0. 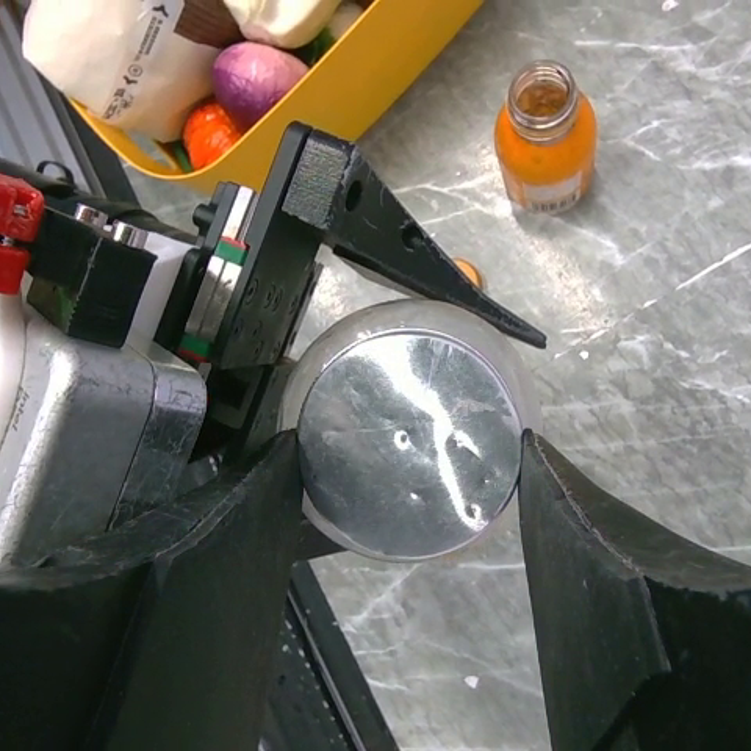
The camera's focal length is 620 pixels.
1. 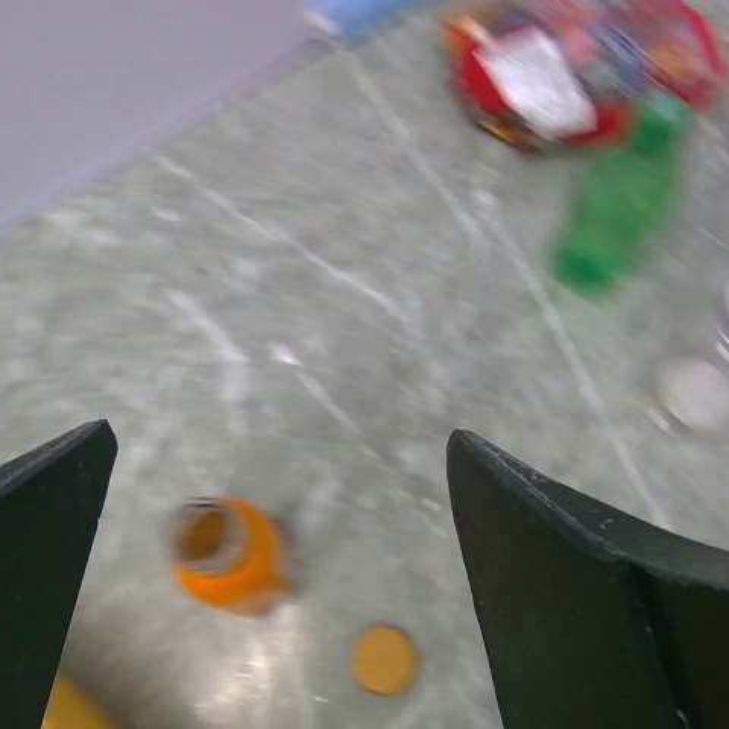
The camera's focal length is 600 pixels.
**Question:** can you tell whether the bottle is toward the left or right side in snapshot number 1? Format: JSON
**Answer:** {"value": "left"}

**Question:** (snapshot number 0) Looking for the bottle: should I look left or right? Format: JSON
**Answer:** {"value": "right"}

